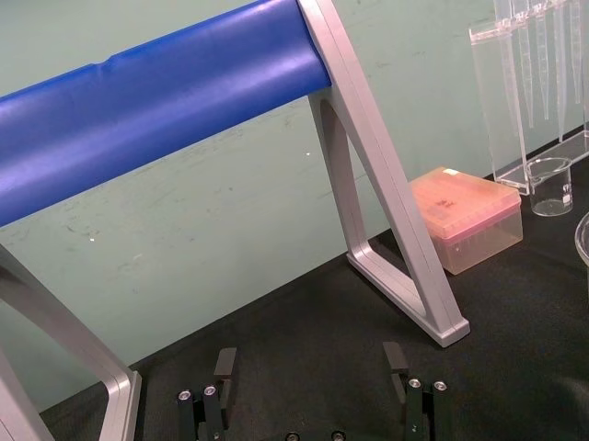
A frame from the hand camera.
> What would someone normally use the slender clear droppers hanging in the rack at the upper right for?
They are normally used for transferring small amounts of liquid.
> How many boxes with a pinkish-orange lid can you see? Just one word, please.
One
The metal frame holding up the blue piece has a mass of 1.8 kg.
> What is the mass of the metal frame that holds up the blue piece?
1.8 kg
> From the camera, how far is the pink box seen at (468, 215)? Roughly is fine.
30cm
> Compare the depth of the spot at (508, 173) and the spot at (411, 127). Which is farther?
the spot at (411, 127)
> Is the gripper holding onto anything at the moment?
No, its jaws are open and empty.
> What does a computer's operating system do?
It manages the computer's hardware and lets other programs run on it.
